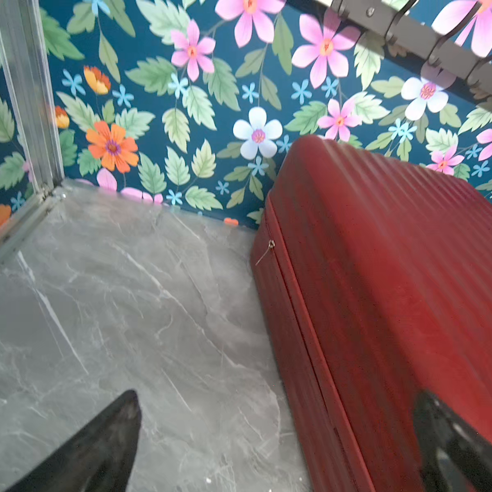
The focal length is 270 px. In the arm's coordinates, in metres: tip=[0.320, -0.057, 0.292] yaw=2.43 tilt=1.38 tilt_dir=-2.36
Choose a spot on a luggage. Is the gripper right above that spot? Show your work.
Luggage: at (455, 298)
Going straight down, the gripper lands: below the image
Gap right in the image ≈ 0.175 m
Gap up in the image ≈ 0.120 m
Image right, in the arm's axes = (cos(yaw), sin(yaw)) = (cos(2.43), sin(2.43)) = (-0.757, 0.653)
Image up, in the arm's axes = (-sin(yaw), cos(yaw)) = (-0.653, -0.757)
Move = gap right * image right + gap up * image up = 0.175 * (-0.757, 0.653) + 0.120 * (-0.653, -0.757) = (-0.211, 0.023) m
Goal = tip + move = (0.320, -0.057) + (-0.211, 0.023) = (0.109, -0.034) m
Distance to move = sqrt((-0.211)^2 + 0.023^2) = 0.212 m
Lined up (within 0.02 m)? 0.212 >= 0.02, so no
